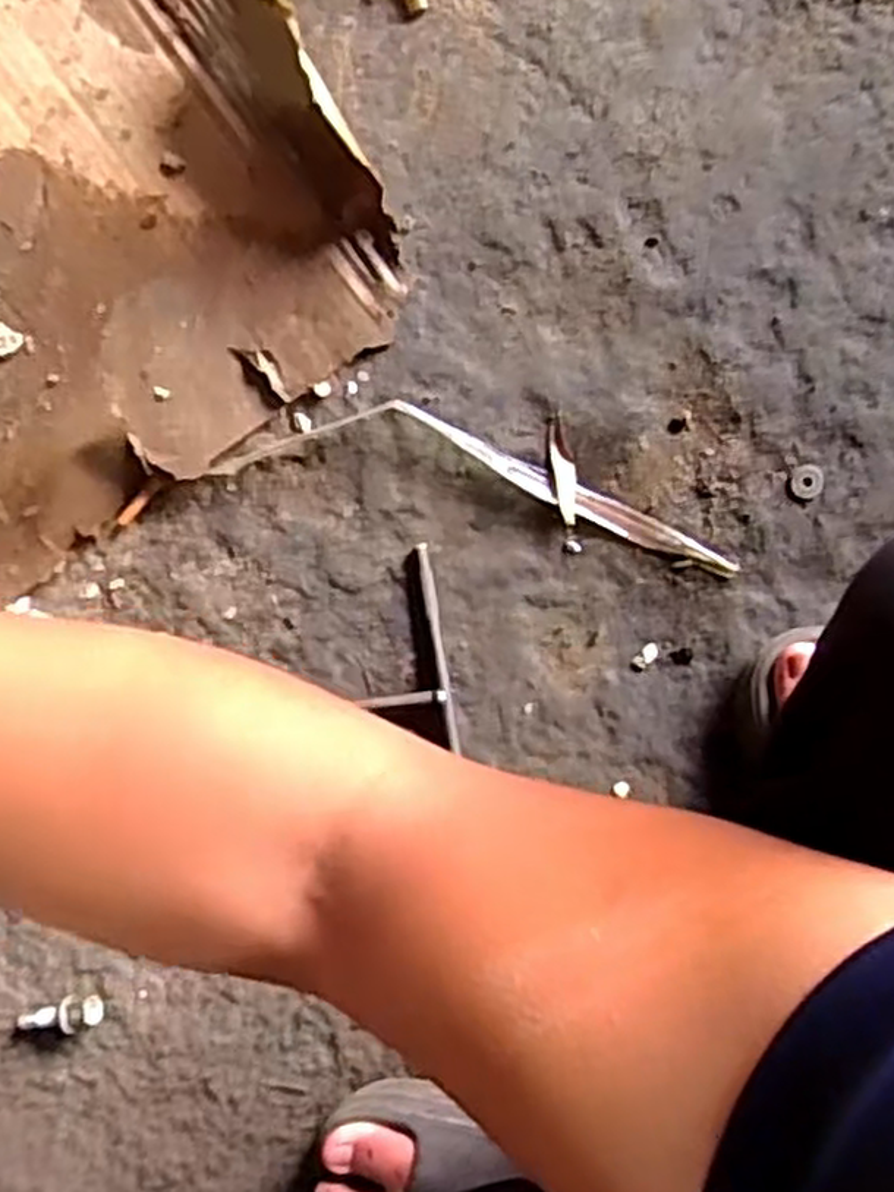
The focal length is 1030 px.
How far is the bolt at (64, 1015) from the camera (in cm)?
61.5
